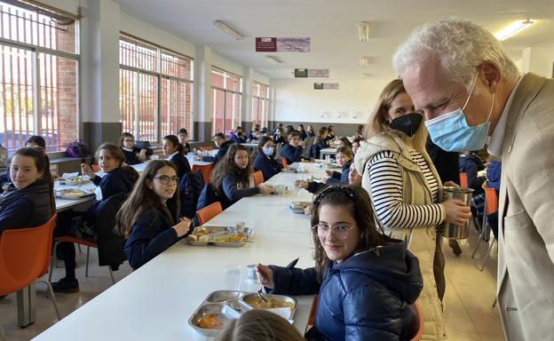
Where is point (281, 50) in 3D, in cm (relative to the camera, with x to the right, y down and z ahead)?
(11, -270, 964)

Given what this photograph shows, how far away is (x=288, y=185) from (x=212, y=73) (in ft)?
29.2

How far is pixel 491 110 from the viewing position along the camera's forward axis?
3.10 ft

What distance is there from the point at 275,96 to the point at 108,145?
16681mm

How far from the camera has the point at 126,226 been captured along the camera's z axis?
8.40 feet

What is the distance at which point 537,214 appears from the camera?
771mm

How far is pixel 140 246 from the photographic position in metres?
2.37

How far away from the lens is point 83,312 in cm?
156

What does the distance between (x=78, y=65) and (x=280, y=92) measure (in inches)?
552

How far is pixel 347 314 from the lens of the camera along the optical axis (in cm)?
132

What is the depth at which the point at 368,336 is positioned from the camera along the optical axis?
4.14ft

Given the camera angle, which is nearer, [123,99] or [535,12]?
[535,12]

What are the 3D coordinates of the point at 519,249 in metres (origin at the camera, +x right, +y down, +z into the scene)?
(0.49, 0.16, 0.86)

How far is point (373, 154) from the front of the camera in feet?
5.59

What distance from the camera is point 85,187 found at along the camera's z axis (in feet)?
14.1

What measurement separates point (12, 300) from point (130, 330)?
2439mm

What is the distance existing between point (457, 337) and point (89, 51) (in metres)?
6.43

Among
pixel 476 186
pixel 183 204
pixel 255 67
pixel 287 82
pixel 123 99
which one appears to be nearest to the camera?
pixel 183 204

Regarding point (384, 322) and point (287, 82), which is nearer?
point (384, 322)

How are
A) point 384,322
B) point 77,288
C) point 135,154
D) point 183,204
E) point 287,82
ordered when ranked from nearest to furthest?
point 384,322
point 77,288
point 183,204
point 135,154
point 287,82

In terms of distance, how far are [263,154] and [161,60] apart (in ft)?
15.8

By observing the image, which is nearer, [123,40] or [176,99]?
[123,40]

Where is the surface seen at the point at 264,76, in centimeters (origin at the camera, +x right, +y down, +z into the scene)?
(-55, -400, 1836)
